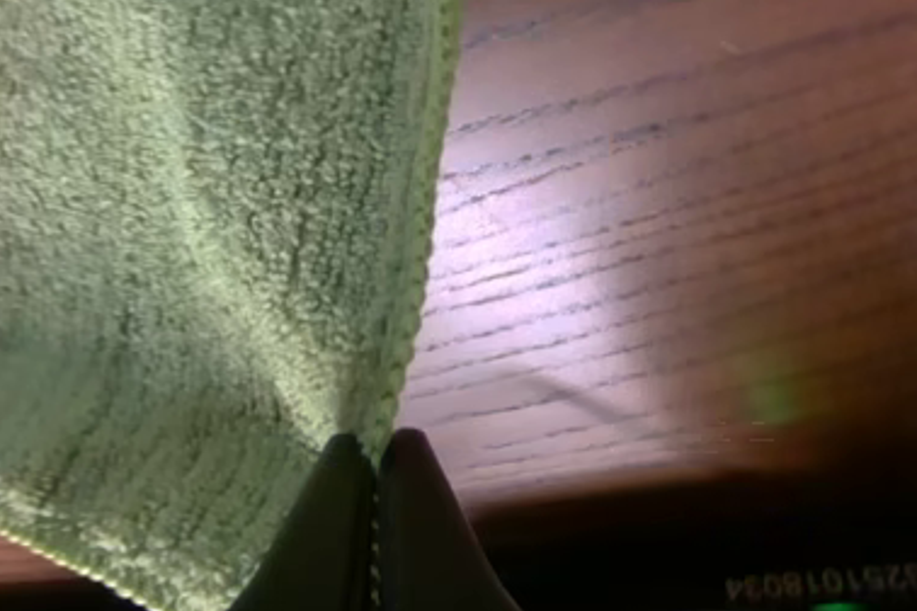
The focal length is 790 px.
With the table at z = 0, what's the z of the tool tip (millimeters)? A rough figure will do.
About 91 millimetres.

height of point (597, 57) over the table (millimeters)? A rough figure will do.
About 0 millimetres.

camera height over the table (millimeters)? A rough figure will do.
About 157 millimetres.

